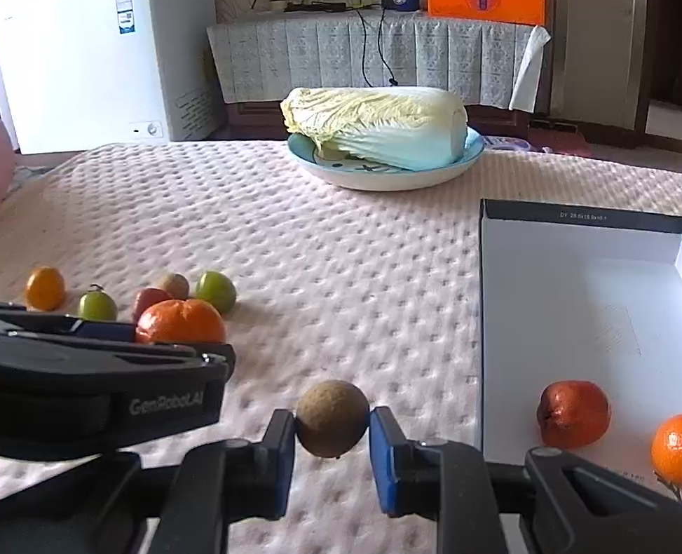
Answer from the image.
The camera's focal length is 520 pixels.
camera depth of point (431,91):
489 mm
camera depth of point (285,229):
440 mm
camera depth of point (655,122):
2359 mm
